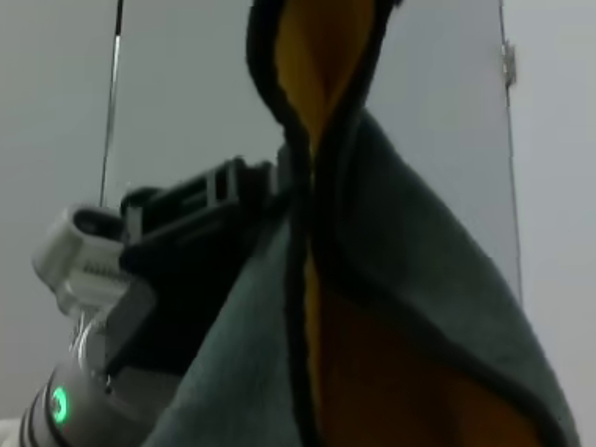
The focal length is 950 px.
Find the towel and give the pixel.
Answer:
[414,432]

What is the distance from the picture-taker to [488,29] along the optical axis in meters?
0.993

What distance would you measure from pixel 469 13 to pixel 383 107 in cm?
16.0

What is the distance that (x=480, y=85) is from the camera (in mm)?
965

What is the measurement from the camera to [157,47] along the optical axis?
0.872 m

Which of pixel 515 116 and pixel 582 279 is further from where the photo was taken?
pixel 515 116

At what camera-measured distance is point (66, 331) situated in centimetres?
77.1

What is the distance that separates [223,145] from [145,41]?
0.122 metres

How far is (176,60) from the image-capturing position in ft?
2.865

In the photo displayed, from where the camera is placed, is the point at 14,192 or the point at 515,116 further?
the point at 515,116

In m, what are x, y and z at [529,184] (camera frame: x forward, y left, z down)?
(0.917, -0.221, -0.038)

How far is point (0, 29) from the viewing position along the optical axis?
831mm

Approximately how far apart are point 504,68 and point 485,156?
0.108 metres

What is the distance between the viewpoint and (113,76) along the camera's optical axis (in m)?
0.851

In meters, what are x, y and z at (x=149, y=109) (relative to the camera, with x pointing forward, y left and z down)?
(0.851, 0.134, -0.104)

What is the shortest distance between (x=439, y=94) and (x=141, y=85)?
0.297m

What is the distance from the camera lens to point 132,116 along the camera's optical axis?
33.19 inches
